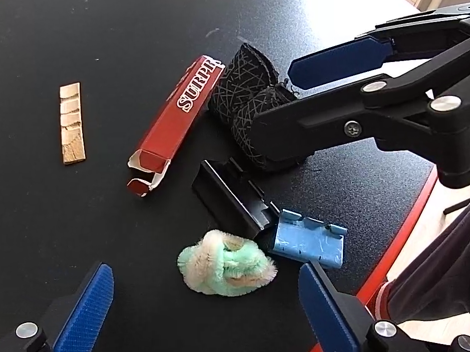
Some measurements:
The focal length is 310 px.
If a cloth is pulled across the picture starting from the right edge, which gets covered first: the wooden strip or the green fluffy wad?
the green fluffy wad
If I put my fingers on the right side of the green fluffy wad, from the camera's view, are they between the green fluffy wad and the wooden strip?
no
